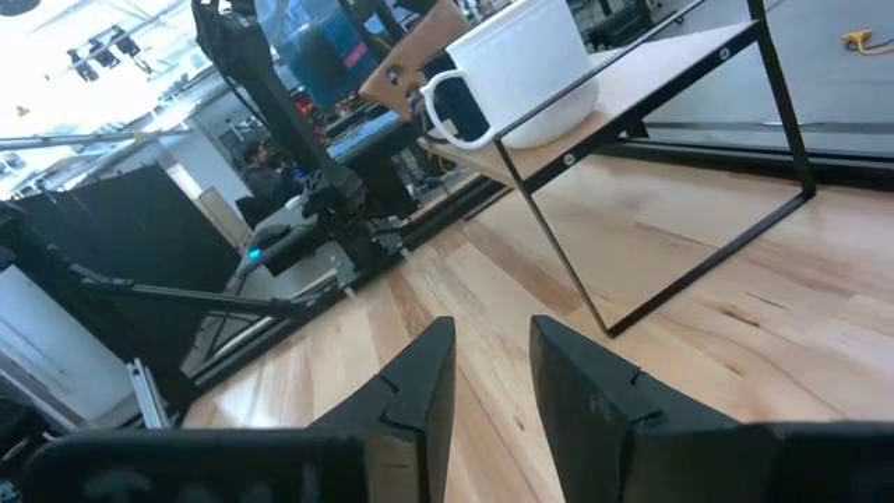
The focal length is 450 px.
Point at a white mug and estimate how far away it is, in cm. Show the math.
Location: (520, 57)
Edge pixels: (475, 30), (532, 109)
Size in the image = sqrt((532 - 475)^2 + (109 - 30)^2) = 97 px
Actual size ≈ 6.4 cm
Distance = focal length * actual size / size in the image = 450 * 6.4 / 97 = 29.7 cm
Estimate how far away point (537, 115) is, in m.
0.306
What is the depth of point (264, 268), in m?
1.058
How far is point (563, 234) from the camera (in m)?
0.517
